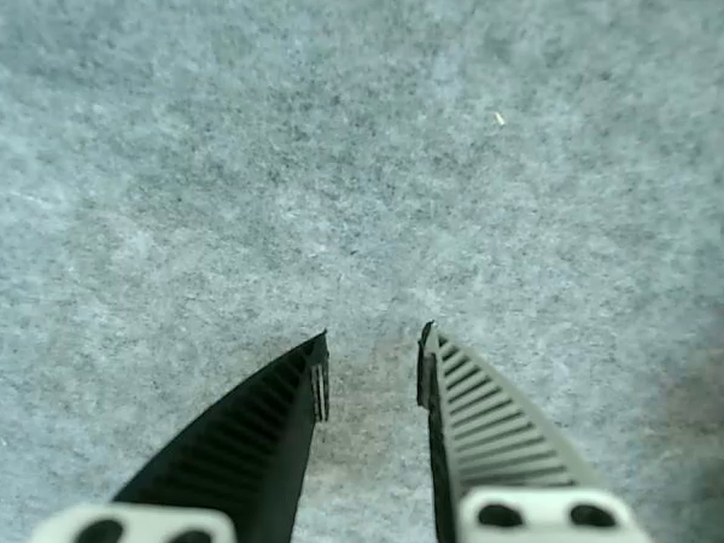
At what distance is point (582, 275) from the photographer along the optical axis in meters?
0.130

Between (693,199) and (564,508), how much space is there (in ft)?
0.258

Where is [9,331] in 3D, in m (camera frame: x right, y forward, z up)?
(-0.094, 0.145, -0.016)

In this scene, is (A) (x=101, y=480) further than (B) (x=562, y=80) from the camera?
Yes

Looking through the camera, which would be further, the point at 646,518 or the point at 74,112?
the point at 646,518

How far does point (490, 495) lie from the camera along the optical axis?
0.247 feet

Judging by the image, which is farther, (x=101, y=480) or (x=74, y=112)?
(x=101, y=480)

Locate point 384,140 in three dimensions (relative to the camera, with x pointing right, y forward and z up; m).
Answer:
(0.005, 0.112, 0.027)

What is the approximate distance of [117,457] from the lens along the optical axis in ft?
0.565

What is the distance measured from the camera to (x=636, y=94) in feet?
0.348

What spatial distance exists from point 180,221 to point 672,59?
4.16 inches

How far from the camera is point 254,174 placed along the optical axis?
4.61 inches

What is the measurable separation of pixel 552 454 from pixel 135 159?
9.8 centimetres

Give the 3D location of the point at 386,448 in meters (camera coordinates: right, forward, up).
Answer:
(0.007, 0.166, -0.053)

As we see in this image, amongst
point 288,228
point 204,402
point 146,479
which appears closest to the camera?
point 146,479

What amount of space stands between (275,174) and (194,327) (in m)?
0.050

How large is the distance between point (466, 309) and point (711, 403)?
0.248 ft

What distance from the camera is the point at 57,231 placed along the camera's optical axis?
0.416 feet

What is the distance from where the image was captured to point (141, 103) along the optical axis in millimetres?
109

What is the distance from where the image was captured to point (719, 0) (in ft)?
0.316

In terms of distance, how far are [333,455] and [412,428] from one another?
27 millimetres

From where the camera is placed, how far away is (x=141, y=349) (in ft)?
0.481

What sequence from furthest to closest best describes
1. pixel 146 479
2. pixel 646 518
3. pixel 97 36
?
pixel 646 518, pixel 97 36, pixel 146 479
